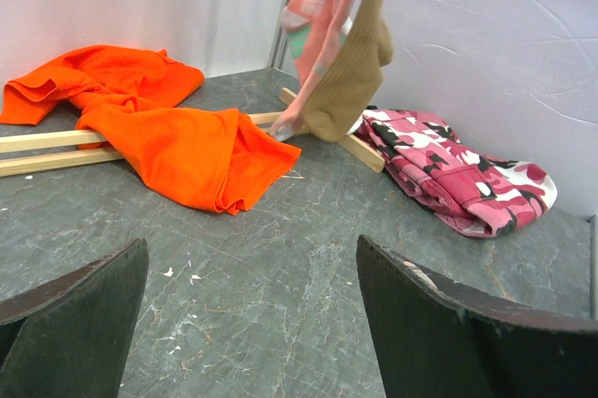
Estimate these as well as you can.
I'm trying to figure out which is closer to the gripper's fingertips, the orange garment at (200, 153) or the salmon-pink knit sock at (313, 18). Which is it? the orange garment
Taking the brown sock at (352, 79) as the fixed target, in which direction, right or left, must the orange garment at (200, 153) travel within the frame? right
